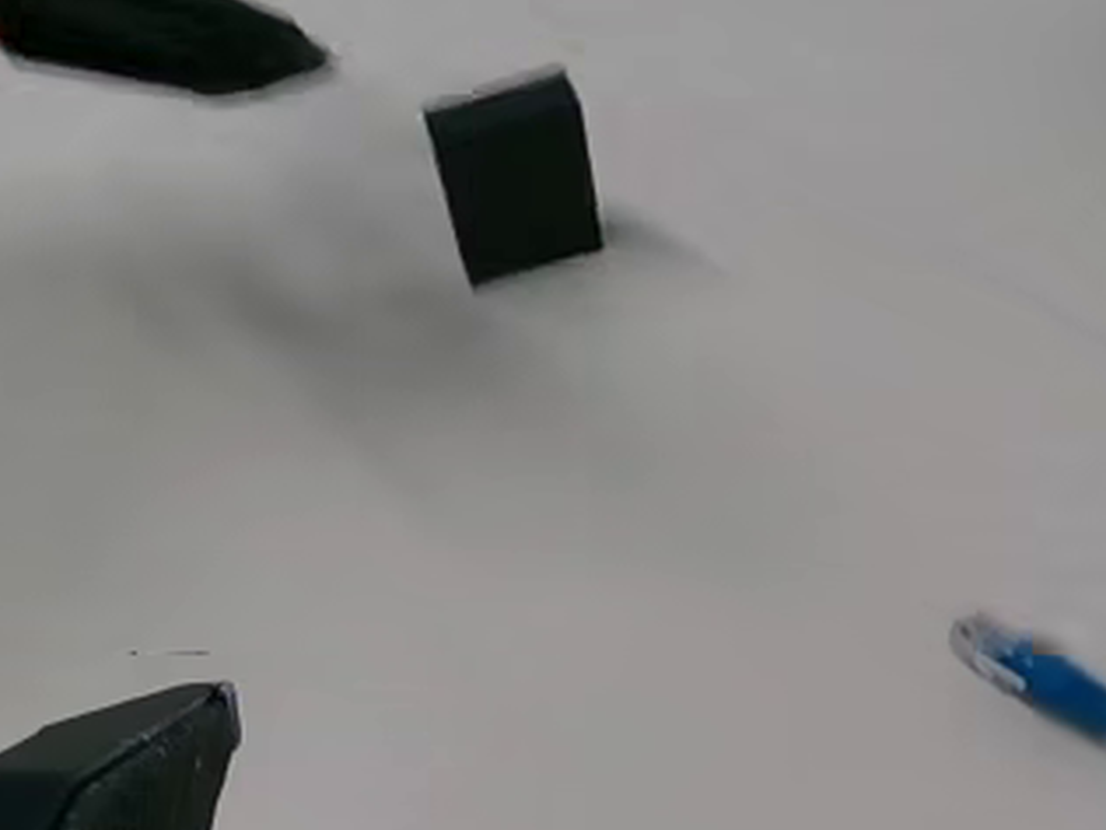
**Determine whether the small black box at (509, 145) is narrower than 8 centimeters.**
Yes.

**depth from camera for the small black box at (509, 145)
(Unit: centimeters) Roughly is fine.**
Roughly 39 centimeters.

